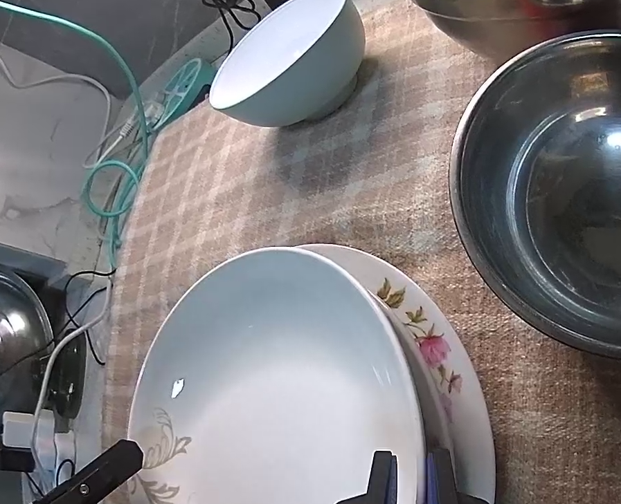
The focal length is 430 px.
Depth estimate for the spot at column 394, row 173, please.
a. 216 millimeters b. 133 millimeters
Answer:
a
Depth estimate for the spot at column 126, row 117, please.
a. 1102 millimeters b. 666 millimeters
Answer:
b
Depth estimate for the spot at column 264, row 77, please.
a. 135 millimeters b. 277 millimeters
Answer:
b
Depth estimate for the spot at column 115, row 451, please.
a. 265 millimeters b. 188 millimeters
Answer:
b
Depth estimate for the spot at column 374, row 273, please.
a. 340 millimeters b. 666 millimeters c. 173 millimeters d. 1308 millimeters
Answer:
c
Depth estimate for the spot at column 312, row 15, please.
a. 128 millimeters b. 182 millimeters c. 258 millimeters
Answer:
c
